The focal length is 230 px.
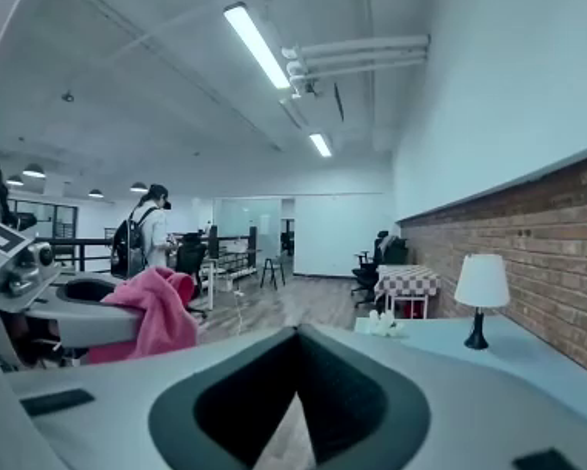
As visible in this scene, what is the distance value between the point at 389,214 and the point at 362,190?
0.749m

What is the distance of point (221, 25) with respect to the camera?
1674 millimetres

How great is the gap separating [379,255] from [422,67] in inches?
124.54

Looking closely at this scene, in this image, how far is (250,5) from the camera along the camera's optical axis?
4.479ft

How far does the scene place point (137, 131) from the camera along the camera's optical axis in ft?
12.339

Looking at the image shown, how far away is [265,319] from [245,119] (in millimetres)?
3186

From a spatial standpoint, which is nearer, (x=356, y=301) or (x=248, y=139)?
(x=356, y=301)

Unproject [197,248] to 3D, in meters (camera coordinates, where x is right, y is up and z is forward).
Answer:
(-1.134, -0.181, 2.662)

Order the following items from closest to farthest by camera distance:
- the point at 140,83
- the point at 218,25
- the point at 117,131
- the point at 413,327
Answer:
the point at 413,327 < the point at 218,25 < the point at 140,83 < the point at 117,131

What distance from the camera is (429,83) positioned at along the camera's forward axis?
5.017 feet

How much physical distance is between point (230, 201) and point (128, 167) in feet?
9.096

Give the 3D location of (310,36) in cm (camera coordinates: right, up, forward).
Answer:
(16.3, 198.8, 181.7)

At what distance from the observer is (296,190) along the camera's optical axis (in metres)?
4.947

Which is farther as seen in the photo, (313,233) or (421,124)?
(313,233)

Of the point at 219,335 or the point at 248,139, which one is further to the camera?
the point at 248,139

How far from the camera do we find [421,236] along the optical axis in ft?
9.066

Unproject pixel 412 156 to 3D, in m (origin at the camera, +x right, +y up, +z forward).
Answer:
(1.456, 0.934, 2.515)

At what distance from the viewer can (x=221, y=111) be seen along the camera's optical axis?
338.9 cm

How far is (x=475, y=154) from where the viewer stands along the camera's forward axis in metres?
0.984

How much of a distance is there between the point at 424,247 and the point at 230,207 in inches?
160.40

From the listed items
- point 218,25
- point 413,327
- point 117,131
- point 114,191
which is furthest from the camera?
point 114,191

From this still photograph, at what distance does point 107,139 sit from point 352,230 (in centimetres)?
551.9

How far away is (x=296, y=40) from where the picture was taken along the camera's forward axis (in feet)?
6.172
